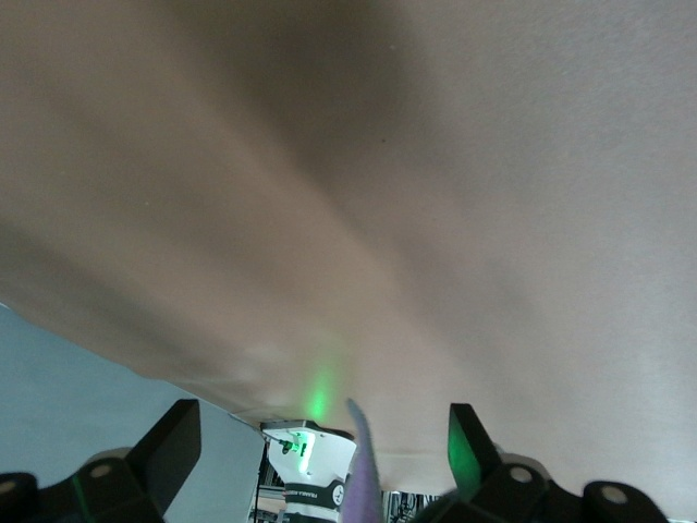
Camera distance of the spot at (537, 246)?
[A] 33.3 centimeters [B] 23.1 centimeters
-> [A] 33.3 centimeters
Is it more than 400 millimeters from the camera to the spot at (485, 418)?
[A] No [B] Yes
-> [B] Yes
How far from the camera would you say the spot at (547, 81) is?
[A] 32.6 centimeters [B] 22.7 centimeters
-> [B] 22.7 centimeters
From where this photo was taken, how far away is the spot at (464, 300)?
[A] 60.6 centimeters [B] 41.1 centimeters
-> [B] 41.1 centimeters
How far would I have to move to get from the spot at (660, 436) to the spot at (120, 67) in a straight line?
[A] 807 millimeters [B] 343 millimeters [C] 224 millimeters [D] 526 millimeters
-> [A] 807 millimeters
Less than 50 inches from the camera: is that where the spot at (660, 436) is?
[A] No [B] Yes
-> [B] Yes
